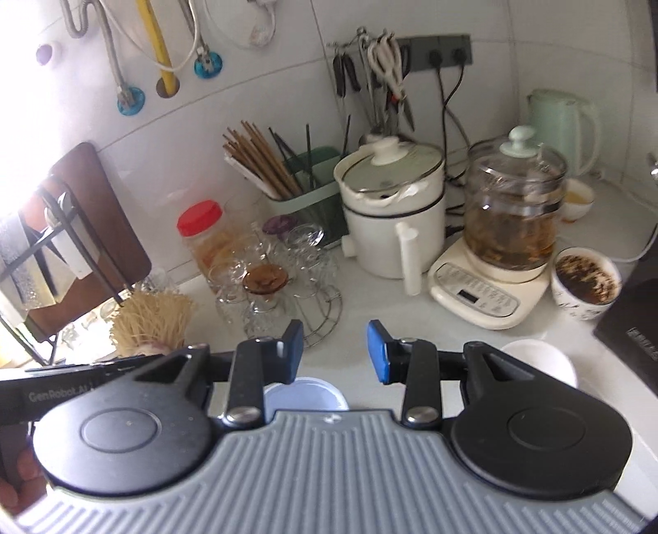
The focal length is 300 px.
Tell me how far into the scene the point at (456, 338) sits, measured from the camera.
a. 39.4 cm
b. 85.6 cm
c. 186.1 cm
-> a
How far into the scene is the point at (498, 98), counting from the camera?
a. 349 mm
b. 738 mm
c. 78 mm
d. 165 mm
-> b
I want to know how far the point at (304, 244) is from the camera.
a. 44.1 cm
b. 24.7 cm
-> a
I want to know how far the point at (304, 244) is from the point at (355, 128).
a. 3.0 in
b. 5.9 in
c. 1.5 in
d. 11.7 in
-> d
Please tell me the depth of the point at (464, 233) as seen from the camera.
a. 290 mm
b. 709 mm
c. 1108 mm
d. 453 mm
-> d
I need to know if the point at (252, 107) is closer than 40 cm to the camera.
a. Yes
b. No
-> b
